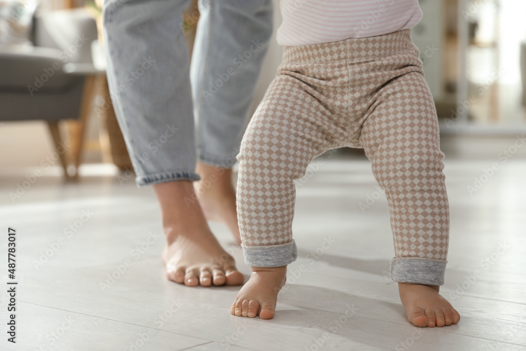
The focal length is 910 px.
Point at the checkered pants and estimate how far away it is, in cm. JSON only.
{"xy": [351, 118], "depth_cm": 122.8}
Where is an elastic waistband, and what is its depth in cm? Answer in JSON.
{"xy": [350, 49], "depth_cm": 122.6}
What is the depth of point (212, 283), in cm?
131.7
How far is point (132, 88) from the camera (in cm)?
139.7
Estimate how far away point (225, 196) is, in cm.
162.7
